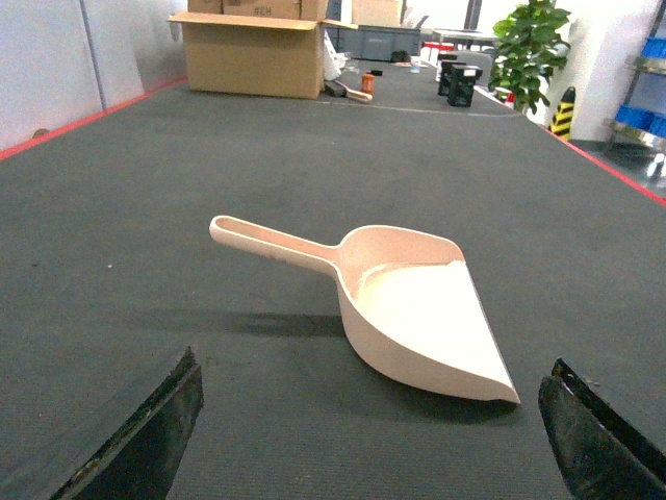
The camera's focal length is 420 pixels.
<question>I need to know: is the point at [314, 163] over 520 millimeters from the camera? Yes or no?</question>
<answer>yes</answer>
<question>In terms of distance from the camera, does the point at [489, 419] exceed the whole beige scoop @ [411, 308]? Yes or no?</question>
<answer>no</answer>
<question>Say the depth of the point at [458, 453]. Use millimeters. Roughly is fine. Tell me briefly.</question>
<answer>About 309 millimeters from the camera.</answer>
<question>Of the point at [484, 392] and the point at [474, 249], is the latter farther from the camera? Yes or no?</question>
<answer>yes</answer>
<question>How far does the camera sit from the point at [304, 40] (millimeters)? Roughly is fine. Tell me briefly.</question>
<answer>Somewhere near 1386 millimeters.</answer>
